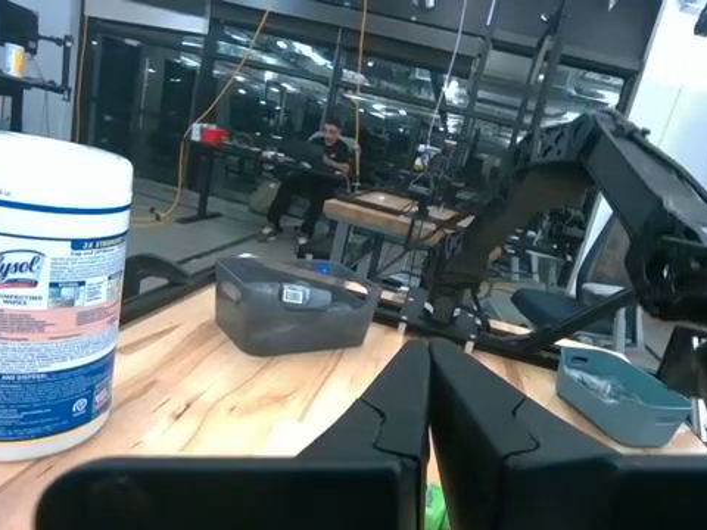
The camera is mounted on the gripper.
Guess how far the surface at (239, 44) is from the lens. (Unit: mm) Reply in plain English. The surface at (239, 44) lies at roughly 3943 millimetres from the camera.
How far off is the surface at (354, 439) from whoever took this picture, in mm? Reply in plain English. Measured from the camera, the surface at (354, 439) is 61 millimetres away.
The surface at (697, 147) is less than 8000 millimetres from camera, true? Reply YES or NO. YES.
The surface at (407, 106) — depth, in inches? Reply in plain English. Measured from the camera, the surface at (407, 106) is 148.0 inches away.
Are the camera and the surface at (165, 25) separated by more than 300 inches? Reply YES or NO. NO.
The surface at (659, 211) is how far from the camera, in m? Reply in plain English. From the lens, the surface at (659, 211) is about 0.275 metres away.
